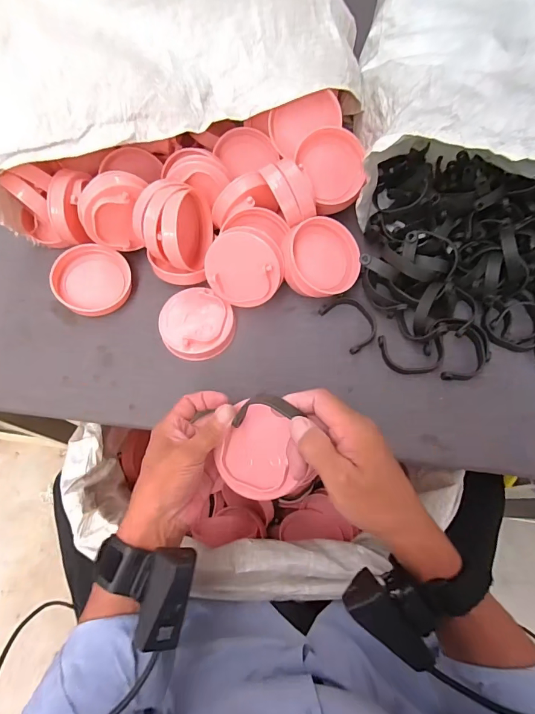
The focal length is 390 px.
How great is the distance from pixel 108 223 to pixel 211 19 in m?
0.31

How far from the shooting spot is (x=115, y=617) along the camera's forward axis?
30.6cm

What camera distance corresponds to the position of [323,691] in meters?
0.31

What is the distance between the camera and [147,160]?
1.827ft

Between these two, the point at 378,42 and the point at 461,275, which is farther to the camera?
the point at 378,42

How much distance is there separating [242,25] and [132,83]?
0.567 ft

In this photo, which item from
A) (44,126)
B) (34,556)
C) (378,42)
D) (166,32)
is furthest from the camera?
(34,556)

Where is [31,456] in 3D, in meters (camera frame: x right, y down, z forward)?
(-0.721, 0.305, 1.183)

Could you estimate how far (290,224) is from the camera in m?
0.50

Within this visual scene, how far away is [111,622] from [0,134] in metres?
0.52

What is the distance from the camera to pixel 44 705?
27.6cm

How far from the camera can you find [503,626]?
0.29 meters

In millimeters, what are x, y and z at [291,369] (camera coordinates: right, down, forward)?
(32, 17, 521)

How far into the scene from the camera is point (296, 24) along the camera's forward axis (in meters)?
0.52

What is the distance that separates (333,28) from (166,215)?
0.36 metres

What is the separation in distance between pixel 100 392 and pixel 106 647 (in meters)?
0.27

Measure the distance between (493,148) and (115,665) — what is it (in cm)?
61.3

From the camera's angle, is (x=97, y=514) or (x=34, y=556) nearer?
(x=97, y=514)

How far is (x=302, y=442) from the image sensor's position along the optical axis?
30.3 cm

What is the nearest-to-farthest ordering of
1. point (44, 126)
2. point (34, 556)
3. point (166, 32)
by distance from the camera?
point (44, 126) < point (166, 32) < point (34, 556)

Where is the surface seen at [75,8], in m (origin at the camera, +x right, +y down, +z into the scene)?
(-0.240, -0.435, 0.484)

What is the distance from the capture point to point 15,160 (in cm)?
45.2
